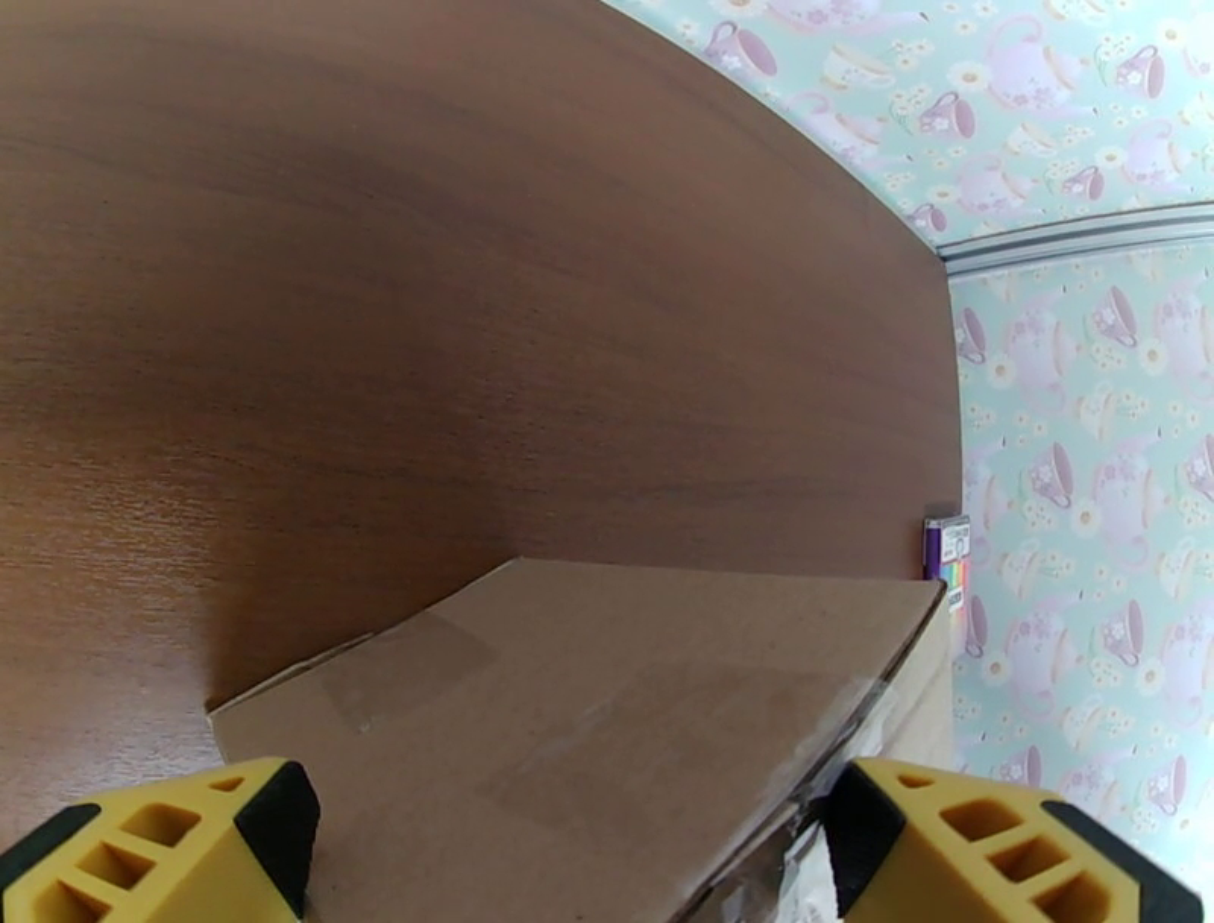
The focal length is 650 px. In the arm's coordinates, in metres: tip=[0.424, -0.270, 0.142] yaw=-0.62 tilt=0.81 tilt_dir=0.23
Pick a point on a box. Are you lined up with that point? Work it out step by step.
Box: pixel (578, 741)
Going straight down, the gripper lands at: (565, 780)
Offset right in the image ≈ 0.012 m
Offset up in the image ≈ 0.001 m
Image right, in the arm's axes = (cos(yaw), sin(yaw)) = (cos(-0.62), sin(-0.62)) = (0.814, -0.581)
Image up, in the arm's axes = (-sin(yaw), cos(yaw)) = (0.581, 0.814)
Move = offset right × image right + offset up × image up = 0.012 × (0.814, -0.581) + 0.001 × (0.581, 0.814) = (0.010, -0.006) m
Target = tip + move = (0.424, -0.270) + (0.010, -0.006) = (0.434, -0.276) m
Distance to move = √(0.010² + (-0.006)²) = 0.012 m
Lined up (within 0.02 m)? 0.012 < 0.02, so yes
